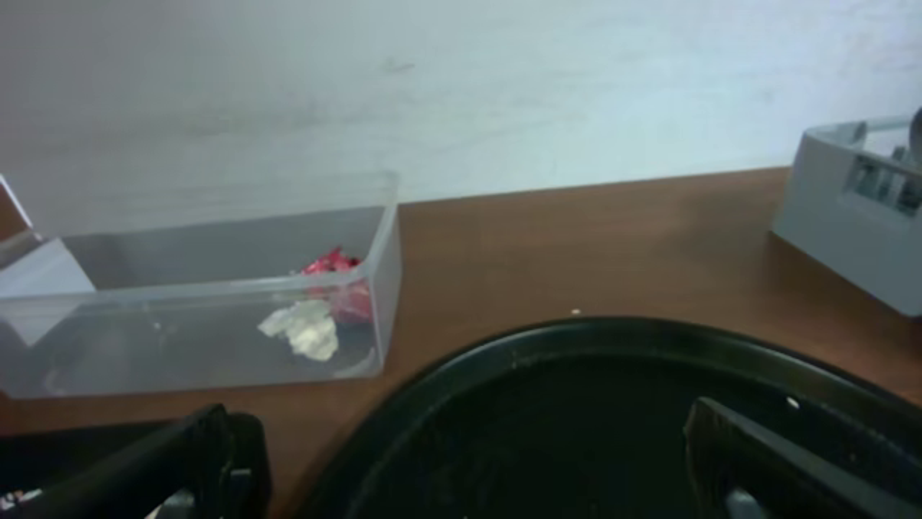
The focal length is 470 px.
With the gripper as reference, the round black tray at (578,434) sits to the right.
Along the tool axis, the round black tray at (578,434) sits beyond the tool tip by fourteen centimetres.
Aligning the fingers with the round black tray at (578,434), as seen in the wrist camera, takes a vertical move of fifteen centimetres down.
